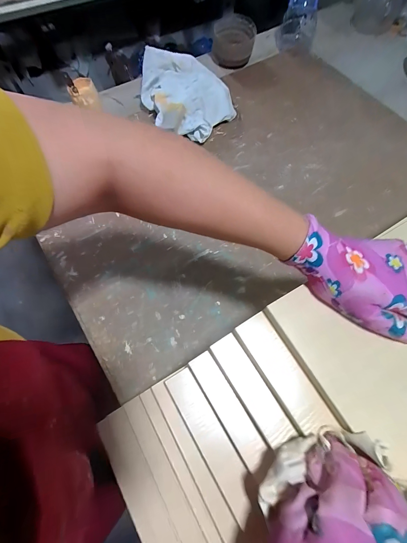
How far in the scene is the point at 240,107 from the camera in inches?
24.06

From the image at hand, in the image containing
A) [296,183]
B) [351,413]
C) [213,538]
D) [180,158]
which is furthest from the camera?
[296,183]

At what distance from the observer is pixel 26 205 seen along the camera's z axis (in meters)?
0.150

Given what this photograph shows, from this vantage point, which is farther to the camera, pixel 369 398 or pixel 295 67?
pixel 295 67

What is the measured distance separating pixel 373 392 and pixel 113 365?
1.053 ft

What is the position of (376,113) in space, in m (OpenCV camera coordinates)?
(0.400, -0.365, 0.598)

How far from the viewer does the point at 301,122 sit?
59.8cm

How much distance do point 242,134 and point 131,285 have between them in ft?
1.383

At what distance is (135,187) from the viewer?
191 mm

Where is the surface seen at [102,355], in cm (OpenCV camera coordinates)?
(-15.1, 12.5, 38.5)

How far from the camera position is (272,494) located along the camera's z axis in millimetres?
216

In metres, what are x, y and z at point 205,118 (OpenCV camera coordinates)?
(0.003, -0.323, 0.547)

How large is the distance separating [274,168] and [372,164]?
0.720 feet

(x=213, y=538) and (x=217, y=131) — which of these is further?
(x=217, y=131)

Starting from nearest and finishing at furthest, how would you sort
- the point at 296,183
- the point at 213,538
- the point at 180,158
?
the point at 180,158 < the point at 213,538 < the point at 296,183

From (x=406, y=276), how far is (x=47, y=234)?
0.517 metres

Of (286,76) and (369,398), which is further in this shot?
(286,76)

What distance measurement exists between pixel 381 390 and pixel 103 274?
0.399 meters

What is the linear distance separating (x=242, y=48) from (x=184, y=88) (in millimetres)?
214

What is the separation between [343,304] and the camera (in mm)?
247

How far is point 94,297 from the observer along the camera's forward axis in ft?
1.374

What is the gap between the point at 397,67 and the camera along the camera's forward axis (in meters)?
0.673

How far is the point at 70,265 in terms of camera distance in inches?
17.27
